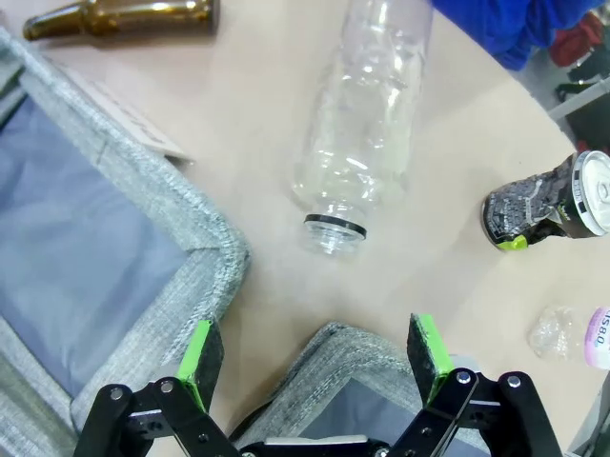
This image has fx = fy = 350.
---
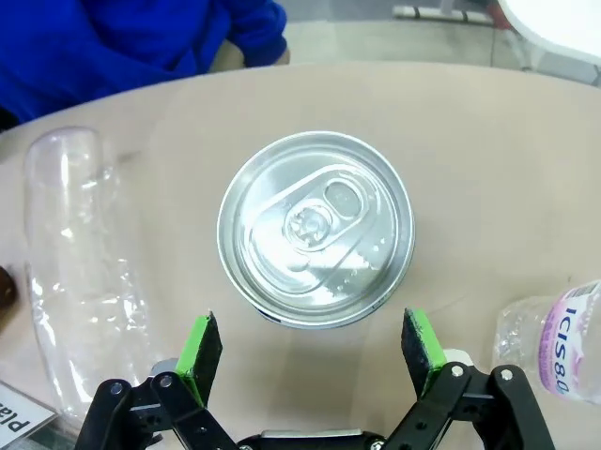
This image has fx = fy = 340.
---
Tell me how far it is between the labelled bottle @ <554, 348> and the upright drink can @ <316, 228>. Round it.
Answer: About 11 centimetres.
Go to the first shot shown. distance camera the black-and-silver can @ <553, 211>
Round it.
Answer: About 20 centimetres.
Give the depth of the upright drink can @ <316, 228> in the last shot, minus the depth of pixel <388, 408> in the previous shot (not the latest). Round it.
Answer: -15 centimetres.
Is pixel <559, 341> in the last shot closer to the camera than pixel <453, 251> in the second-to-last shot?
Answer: Yes.
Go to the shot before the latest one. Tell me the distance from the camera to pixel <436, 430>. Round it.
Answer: About 7 centimetres.
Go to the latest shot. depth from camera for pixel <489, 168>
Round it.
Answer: About 22 centimetres.
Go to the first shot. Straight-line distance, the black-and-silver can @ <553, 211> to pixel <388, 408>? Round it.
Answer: About 19 centimetres.
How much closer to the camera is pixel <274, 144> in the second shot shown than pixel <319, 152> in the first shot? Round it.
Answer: 11 centimetres.
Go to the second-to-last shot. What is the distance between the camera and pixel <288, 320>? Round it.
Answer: About 25 centimetres.
